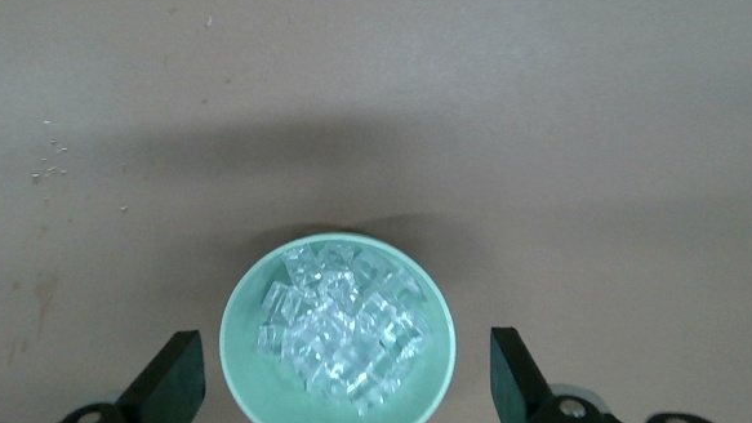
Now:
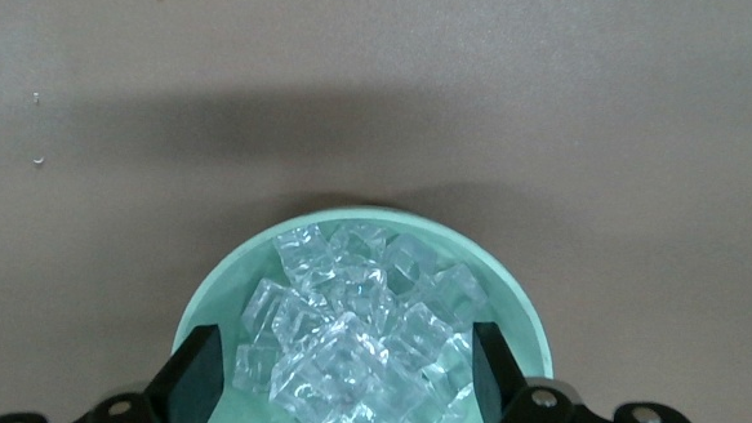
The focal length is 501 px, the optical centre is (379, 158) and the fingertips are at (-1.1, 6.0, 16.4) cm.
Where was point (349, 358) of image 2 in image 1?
[331, 329]
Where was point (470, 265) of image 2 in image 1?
[405, 268]
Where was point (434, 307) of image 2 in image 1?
[385, 296]
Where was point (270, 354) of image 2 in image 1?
[280, 329]
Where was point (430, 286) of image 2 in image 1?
[382, 283]
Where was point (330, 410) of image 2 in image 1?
[320, 364]
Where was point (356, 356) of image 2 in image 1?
[335, 328]
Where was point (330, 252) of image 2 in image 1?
[318, 262]
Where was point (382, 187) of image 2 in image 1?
[354, 219]
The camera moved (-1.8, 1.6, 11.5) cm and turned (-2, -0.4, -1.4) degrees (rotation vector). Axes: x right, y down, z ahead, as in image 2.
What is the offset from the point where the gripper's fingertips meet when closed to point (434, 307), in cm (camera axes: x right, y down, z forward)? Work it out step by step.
Same point in image 1: (385, 296)
Lens distortion: small
With the camera's turn undone = (385, 296) rotated by (2, 0.4, 1.4) degrees = (385, 278)
Parallax in x = 385 − 434 = -49 px
Pixels from centre = 385 − 379 = 6 px
Depth = (focal length × move right − pixels from centre × move ahead) / parallax = (501 × (-1.8) − 6 × 11.5) / (-49) = (-901.8 − 69) / (-49) = -970.8 / (-49) = 19.8 cm
Right of the camera = (x − centre x) × depth / focal length = (434 − 379) × 19.8 / 501 = 2.2 cm
Down from the camera = (y − centre y) × depth / focal length = (307 − 158) × 19.8 / 501 = 5.9 cm
Offset = (right, down, depth) − fingertips = (2.2, 5.9, 19.8) − (-1.1, 6.0, 16.4) = (3.3, -0.1, 3.4) cm
Would the fingertips close on that exact spot? no
